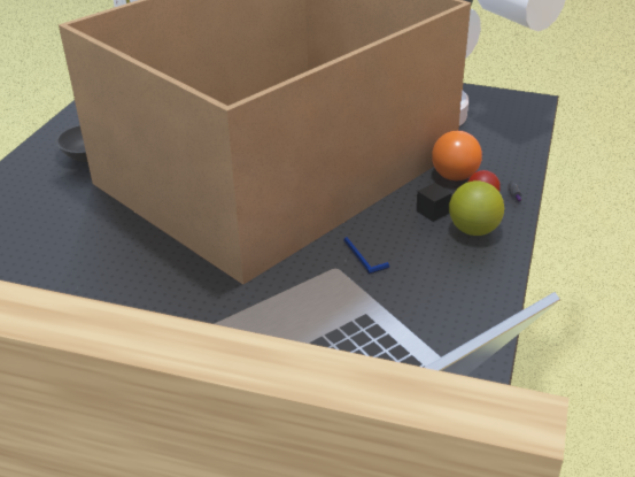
(1) What is the distance between the camera and the hex key at 363,260? A rough figure will do.
Solution: 37 inches
(2) Which has more distance from the camera: the point at 537,241 or the block at 433,201?
Solution: the point at 537,241
(3) What is the true 3D distance from the block at 433,201 to the ball at 477,208? A rough figure will do.
Solution: 3 inches
(4) What depth does the camera see the ball at 477,208 at? A rough figure will do.
Solution: 37 inches
(5) I want to know how far the point at 148,74 is from the camera. A rough figure will do.
Solution: 34 inches
(6) Tell me how far into the scene the point at 177,369 sits, measured from the camera. A rough figure will do.
Solution: 8 inches
